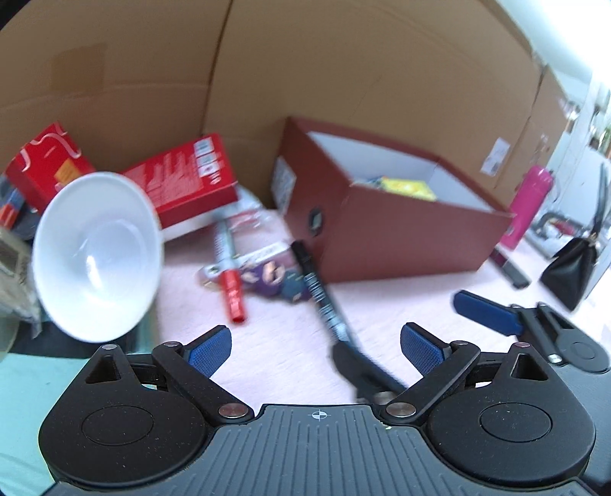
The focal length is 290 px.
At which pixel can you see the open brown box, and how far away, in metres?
[405, 233], 0.261 metres

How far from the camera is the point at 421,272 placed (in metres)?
0.330

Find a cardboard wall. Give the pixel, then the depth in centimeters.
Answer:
(306, 69), 29.2 centimeters

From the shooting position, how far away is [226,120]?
0.984 feet

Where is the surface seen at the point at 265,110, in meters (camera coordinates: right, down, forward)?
(-0.060, -0.179, 0.311)

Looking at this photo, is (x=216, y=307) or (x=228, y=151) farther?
(x=228, y=151)

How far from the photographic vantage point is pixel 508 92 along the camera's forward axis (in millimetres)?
422

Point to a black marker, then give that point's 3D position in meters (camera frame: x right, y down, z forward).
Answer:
(325,298), at (0.008, 0.033, 0.233)

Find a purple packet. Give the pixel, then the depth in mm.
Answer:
(271,277), 237 mm

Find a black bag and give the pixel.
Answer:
(573, 267)

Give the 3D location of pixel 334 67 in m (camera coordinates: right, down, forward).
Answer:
(0.024, -0.239, 0.302)

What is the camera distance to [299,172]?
29.4cm

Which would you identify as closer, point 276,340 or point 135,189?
point 135,189

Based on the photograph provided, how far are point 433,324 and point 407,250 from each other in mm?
82

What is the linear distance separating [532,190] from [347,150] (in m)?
0.419

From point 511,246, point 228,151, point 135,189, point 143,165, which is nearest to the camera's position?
point 135,189

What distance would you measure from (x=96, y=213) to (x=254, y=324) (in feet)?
0.509

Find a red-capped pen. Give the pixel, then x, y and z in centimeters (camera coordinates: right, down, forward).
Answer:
(231,282), at (-6.7, 2.0, 22.0)

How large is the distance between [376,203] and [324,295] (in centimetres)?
8.5

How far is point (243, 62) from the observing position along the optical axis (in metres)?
0.260

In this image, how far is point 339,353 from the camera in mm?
211

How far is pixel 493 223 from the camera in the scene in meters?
0.315

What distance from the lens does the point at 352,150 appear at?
1.282ft
